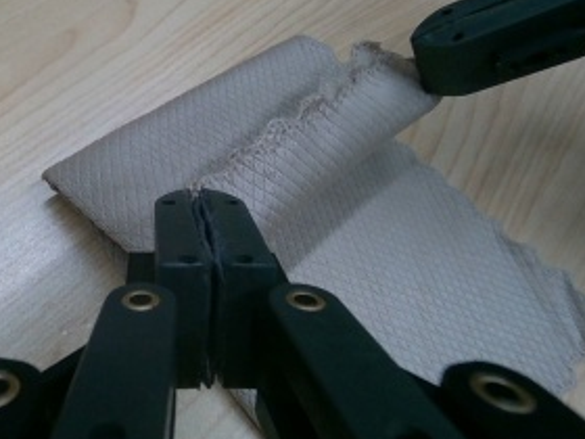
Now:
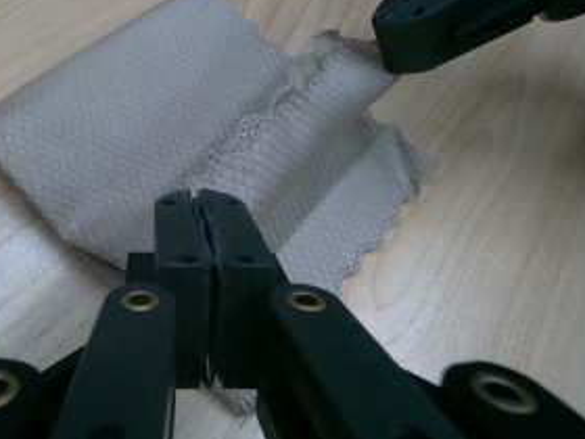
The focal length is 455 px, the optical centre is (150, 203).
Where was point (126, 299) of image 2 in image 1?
on the gripper
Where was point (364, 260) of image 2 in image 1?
hidden
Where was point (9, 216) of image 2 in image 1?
hidden
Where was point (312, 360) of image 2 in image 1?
on the gripper
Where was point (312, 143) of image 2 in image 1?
moved
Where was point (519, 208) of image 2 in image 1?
out of view
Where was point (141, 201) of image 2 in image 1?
hidden
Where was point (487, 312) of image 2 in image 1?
out of view
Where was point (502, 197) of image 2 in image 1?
out of view
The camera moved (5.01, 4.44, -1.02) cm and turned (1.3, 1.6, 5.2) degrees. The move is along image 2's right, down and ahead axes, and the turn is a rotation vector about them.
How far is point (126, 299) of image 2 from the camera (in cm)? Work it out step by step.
In image 1: it moves with the camera, so can't triangulate
Estimated depth ≈ 7.2 cm
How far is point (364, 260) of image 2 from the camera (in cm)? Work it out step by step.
In image 1: hidden, so can't triangulate
Estimated depth ≈ 15.2 cm
